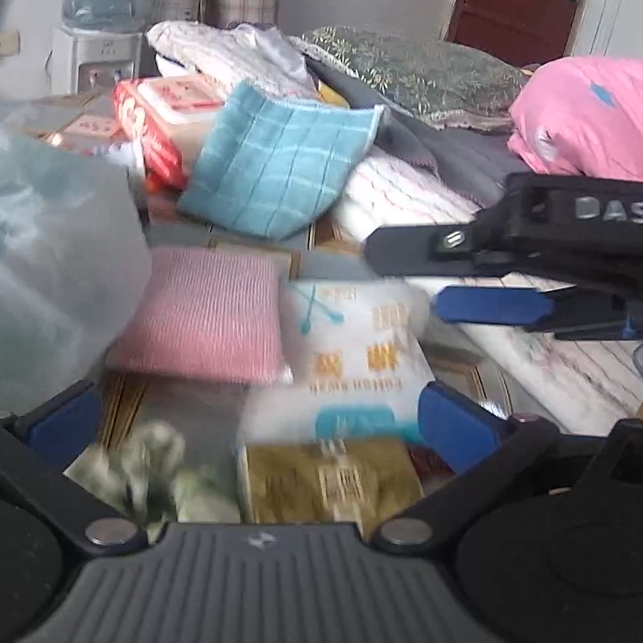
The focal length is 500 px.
**The blue cloth located at (272, 167) width? [cm]**
11.7 cm.

**How far from the camera would you say the blue cloth located at (272, 167) is? [cm]**
39.4 cm.

